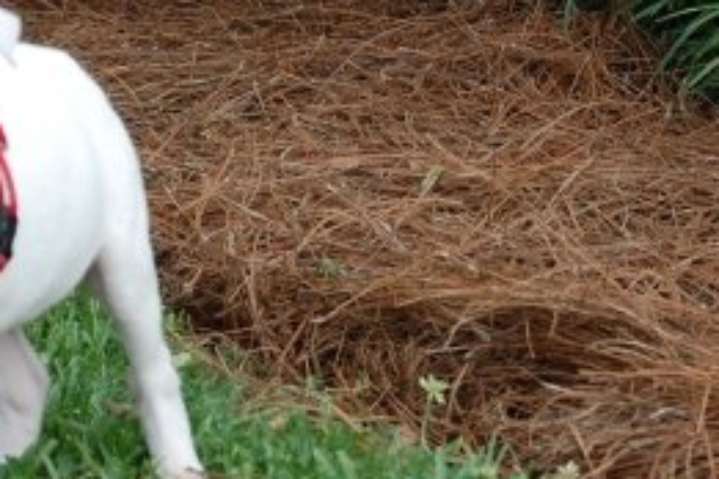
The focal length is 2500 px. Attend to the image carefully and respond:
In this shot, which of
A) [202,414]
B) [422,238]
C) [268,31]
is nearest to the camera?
[202,414]

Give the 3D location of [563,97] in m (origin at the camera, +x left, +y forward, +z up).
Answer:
(-0.58, 7.07, 0.40)

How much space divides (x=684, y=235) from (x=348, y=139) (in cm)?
110

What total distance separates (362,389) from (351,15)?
2435 millimetres

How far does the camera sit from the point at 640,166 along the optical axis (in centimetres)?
653

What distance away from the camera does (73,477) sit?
183 inches

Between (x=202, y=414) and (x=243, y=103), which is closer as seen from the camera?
(x=202, y=414)

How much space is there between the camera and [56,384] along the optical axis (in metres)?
5.14

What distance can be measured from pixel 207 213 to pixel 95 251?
179cm

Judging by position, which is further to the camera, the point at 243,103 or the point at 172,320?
the point at 243,103

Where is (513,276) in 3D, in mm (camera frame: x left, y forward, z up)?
(-357, 5789, -86)

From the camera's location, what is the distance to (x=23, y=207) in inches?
161

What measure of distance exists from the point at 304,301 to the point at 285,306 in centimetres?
5

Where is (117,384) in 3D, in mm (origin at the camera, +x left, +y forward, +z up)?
(505, 5231, -302)

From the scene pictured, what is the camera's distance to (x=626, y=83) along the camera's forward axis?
7.16 m

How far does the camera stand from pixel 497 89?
7.11 meters

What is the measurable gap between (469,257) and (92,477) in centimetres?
155

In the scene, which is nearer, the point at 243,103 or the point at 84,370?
the point at 84,370

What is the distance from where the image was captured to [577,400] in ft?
17.5

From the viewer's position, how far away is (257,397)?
5.34 m

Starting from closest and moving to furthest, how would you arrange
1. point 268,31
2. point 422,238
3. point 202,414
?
point 202,414 < point 422,238 < point 268,31

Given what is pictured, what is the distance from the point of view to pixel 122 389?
521 cm

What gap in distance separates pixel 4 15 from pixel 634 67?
3832mm
